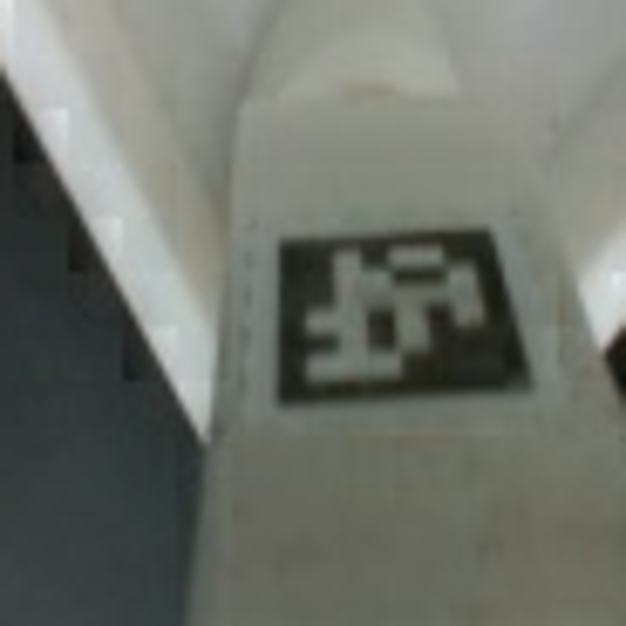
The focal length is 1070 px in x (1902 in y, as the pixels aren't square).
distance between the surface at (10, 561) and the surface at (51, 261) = 30mm
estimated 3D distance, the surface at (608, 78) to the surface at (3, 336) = 94mm
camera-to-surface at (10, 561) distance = 174mm
